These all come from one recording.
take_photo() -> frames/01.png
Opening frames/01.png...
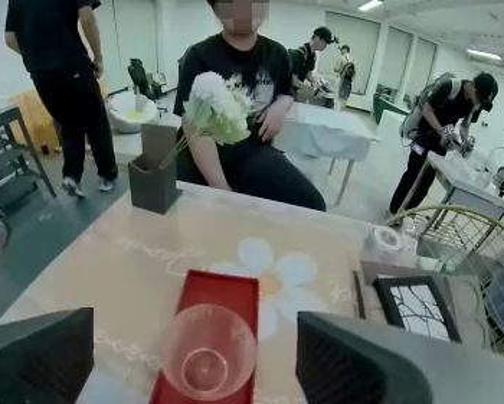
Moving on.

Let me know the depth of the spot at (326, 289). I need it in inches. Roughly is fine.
13
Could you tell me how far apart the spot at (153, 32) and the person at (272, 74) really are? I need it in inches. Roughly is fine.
194
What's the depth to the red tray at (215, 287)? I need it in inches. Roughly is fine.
11
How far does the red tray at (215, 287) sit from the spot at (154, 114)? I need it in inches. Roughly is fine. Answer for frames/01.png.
134
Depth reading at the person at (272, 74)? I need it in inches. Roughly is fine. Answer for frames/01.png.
31
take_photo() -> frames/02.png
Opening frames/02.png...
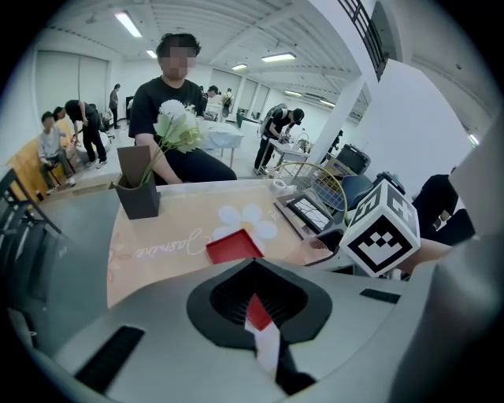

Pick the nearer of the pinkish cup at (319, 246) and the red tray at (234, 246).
pinkish cup
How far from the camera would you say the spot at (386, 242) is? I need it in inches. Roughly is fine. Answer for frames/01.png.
16
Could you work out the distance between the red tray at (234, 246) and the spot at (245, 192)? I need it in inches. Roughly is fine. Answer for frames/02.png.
8
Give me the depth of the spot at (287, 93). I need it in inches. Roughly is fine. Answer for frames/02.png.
166
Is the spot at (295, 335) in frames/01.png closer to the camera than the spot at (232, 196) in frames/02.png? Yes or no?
yes
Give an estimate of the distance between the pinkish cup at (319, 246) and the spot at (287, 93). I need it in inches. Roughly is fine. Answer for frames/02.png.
258
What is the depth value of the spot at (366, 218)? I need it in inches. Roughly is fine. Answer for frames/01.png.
77
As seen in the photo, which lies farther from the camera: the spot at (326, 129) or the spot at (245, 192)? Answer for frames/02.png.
spot at (326, 129)
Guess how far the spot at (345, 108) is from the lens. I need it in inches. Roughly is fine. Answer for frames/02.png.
56
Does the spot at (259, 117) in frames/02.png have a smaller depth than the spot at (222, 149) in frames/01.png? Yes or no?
no
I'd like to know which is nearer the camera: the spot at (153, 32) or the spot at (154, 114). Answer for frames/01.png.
spot at (154, 114)
